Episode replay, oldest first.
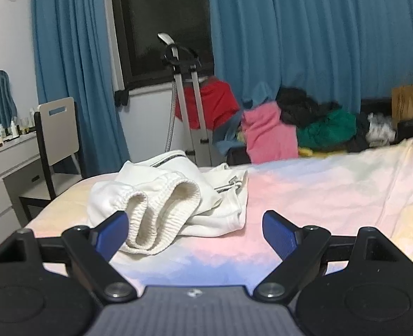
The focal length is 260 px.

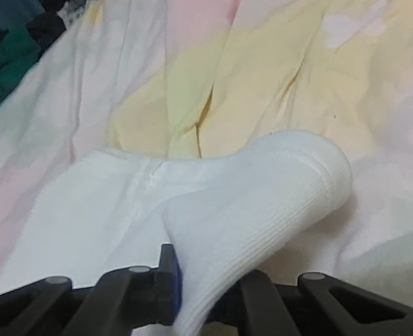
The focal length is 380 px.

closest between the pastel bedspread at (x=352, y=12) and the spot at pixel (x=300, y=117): The spot at pixel (x=300, y=117)
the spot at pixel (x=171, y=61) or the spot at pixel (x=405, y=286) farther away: The spot at pixel (x=171, y=61)
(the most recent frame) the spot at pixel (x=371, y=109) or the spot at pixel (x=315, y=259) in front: The spot at pixel (x=315, y=259)
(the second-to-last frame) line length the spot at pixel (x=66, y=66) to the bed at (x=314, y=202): 6 ft
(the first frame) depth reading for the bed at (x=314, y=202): 2 ft
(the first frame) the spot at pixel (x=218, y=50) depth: 5 ft
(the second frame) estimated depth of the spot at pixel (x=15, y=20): 4 ft
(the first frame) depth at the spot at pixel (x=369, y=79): 5 ft
